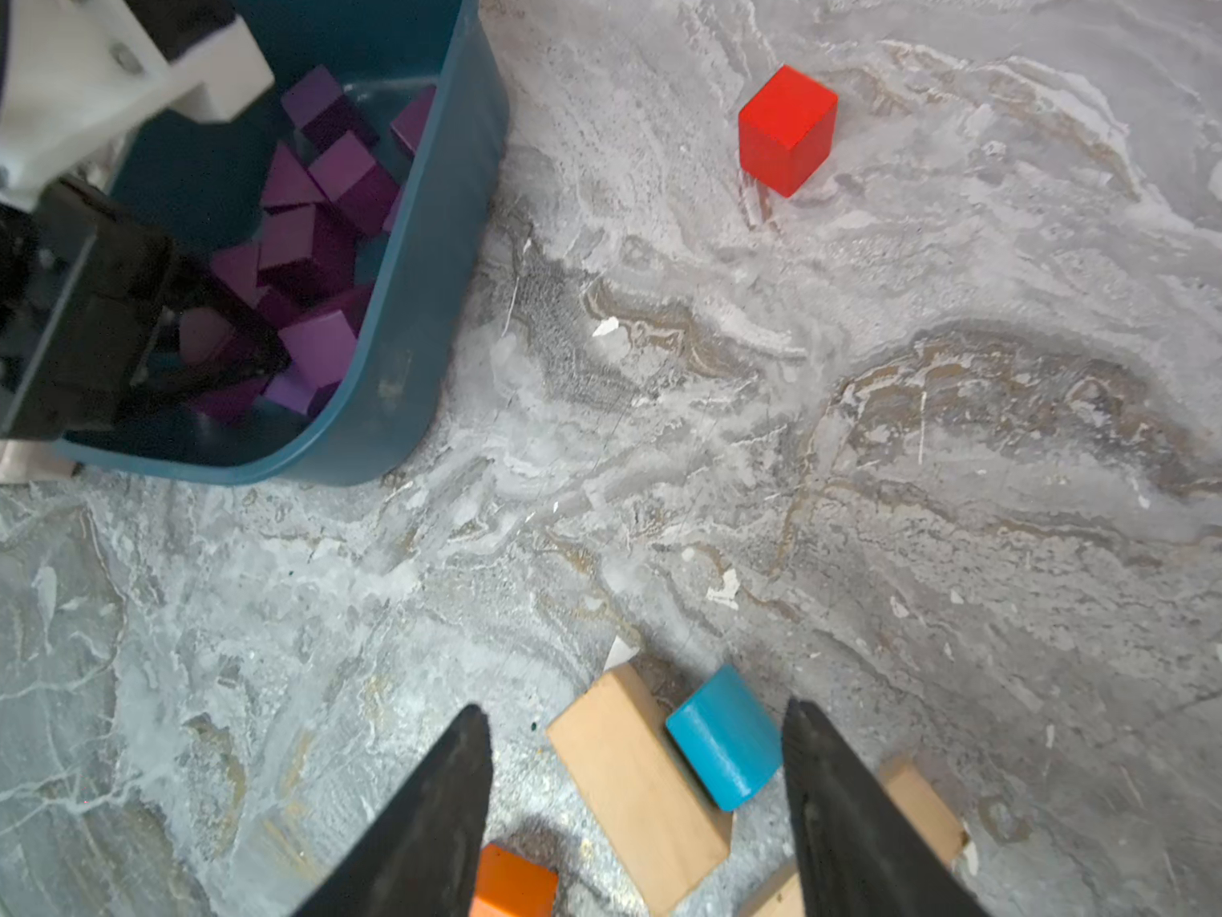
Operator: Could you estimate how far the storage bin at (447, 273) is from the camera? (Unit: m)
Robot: About 0.243 m
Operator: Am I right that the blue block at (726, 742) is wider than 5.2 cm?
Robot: No
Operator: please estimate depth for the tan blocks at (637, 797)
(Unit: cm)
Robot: About 16.8 cm
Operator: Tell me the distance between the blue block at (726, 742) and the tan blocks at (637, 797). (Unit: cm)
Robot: About 3.2 cm
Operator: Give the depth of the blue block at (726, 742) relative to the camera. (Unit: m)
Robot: About 0.167 m
